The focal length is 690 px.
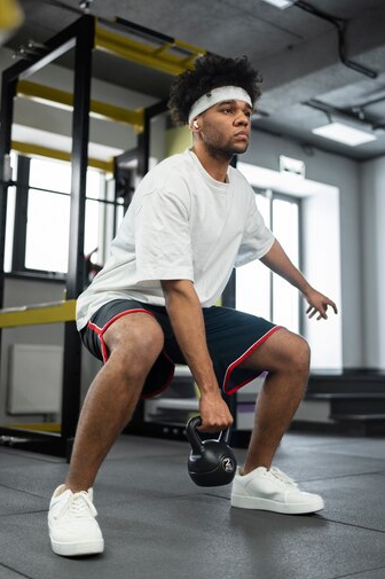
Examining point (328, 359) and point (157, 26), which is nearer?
point (157, 26)

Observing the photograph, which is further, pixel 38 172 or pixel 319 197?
pixel 319 197

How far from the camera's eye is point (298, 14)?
471 cm

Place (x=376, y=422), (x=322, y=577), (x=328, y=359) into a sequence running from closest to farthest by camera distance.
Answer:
1. (x=322, y=577)
2. (x=376, y=422)
3. (x=328, y=359)

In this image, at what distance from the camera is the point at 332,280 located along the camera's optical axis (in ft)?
24.6

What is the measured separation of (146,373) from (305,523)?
614 mm

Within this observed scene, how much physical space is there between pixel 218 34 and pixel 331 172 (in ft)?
9.49

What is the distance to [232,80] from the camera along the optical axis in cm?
187

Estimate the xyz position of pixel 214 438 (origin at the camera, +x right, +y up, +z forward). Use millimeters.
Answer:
(58, -385, 1807)

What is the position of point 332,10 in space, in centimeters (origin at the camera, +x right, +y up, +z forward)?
(96, 191, 468)

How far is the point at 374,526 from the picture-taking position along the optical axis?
180 centimetres

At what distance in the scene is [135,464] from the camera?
295 centimetres

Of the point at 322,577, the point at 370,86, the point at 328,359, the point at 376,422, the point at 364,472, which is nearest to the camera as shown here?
the point at 322,577

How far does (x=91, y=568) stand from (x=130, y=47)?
9.50 ft

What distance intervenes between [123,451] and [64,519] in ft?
6.61

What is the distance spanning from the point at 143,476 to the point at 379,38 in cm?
347

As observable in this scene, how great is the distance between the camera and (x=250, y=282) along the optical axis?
293 inches

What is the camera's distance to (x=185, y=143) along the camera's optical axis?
465 cm

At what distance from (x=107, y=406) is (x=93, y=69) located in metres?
4.27

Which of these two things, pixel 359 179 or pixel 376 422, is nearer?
pixel 376 422

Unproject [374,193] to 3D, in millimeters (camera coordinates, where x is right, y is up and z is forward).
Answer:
(2003, 1062, 7621)

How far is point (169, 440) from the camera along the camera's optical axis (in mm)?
3976

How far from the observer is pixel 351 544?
159cm
